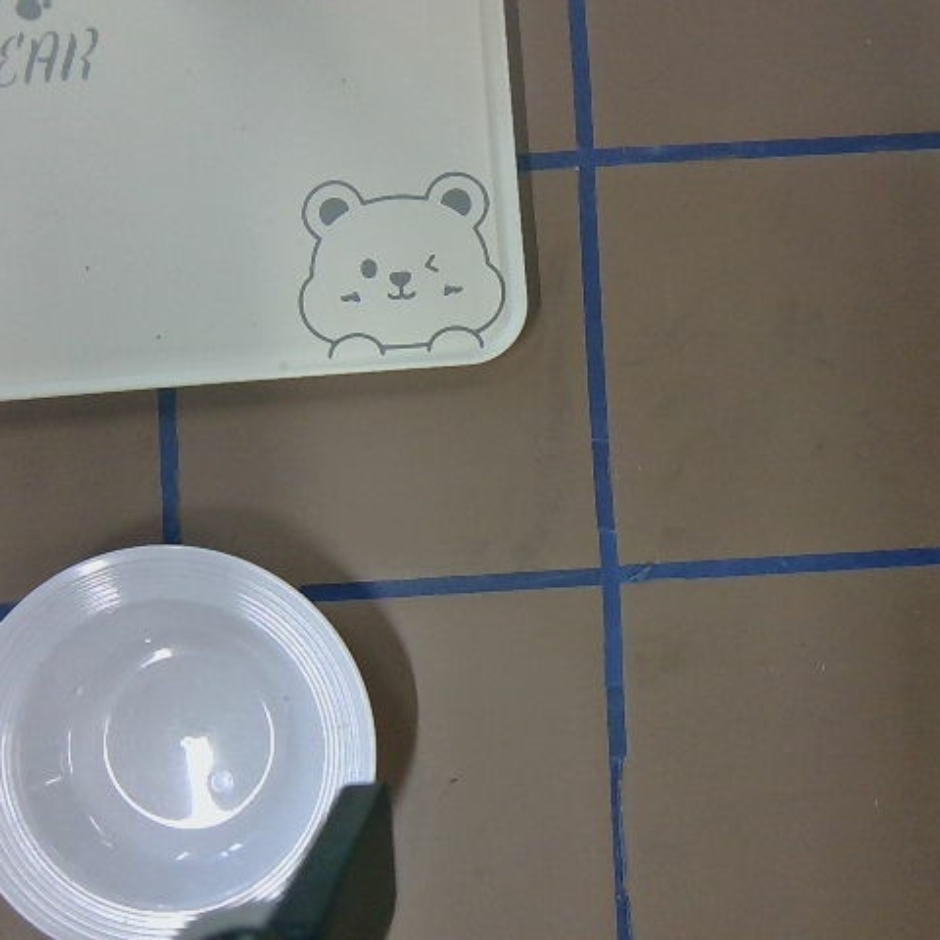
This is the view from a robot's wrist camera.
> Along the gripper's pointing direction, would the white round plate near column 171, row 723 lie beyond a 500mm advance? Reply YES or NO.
NO
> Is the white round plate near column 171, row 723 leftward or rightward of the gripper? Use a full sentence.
The white round plate near column 171, row 723 is positioned to the gripper's left.
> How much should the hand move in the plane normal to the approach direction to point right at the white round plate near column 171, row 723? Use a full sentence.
The in-plane displacement from the gripper axis to the white round plate near column 171, row 723 amounts to 251mm to the left and 115mm down.
